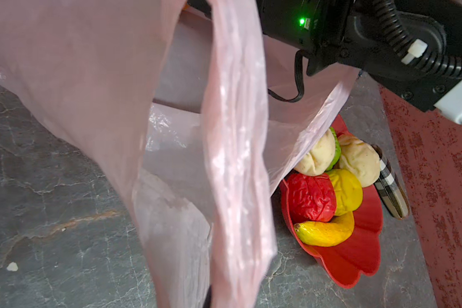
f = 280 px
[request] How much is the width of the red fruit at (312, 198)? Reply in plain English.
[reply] It measures about 0.060 m.
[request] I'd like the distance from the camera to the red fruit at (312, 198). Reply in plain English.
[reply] Estimated at 0.366 m.
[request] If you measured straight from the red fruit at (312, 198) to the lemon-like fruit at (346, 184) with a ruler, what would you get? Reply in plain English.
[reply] I get 0.073 m.
